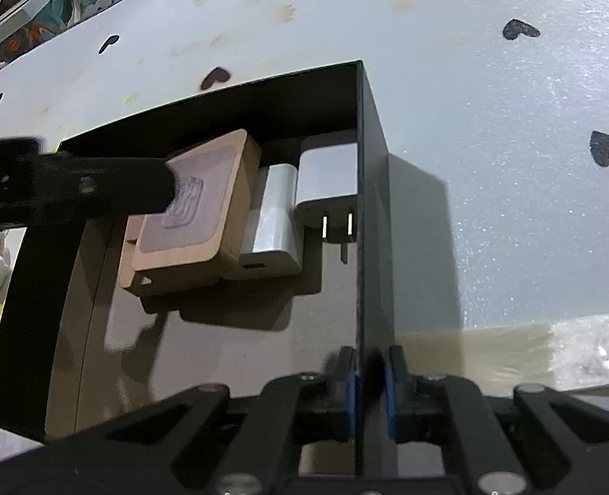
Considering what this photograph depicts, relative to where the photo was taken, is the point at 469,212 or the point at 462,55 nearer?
the point at 469,212

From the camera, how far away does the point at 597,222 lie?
0.189 meters

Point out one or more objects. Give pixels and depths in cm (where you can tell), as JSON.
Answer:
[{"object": "embossed emblem", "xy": [184, 206], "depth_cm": 22.2}, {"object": "black open box", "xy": [374, 189]}]

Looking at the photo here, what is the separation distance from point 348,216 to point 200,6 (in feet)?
1.118

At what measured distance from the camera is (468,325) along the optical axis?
0.192 m

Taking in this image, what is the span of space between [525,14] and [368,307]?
0.898 ft

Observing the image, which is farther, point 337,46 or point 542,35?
point 337,46

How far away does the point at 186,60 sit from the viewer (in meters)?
0.374

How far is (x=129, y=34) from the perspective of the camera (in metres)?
0.453

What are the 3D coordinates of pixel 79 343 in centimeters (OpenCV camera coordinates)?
(-14.4, 5.9, 25.4)

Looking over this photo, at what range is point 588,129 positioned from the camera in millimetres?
213

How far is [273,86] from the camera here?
0.212 m

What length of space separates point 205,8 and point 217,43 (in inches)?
3.27

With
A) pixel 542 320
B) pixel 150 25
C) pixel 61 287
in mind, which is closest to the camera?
pixel 542 320

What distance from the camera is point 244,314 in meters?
0.232

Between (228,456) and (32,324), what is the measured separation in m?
0.215

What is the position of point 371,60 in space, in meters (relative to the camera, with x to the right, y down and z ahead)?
(0.044, -0.131, 0.292)

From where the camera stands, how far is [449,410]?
7.8cm
